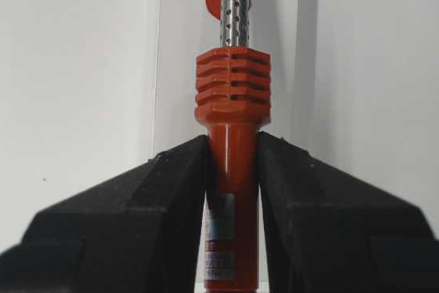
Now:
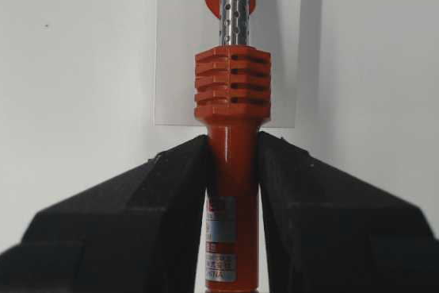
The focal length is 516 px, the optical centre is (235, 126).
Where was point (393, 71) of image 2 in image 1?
hidden
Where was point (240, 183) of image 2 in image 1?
moved
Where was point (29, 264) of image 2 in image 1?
on the gripper
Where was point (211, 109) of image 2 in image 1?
moved
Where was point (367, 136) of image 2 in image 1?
hidden
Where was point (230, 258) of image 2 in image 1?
moved
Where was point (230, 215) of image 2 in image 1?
moved
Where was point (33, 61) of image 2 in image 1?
hidden
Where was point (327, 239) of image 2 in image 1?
on the gripper
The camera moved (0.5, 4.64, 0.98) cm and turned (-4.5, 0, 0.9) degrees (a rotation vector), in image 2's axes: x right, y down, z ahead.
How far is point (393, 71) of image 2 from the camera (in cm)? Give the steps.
Match in image 1: hidden, so can't triangulate
Estimated depth ≈ 20.9 cm
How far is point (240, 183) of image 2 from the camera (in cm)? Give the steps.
Match in image 1: it moved, so can't triangulate
Estimated depth ≈ 15.0 cm
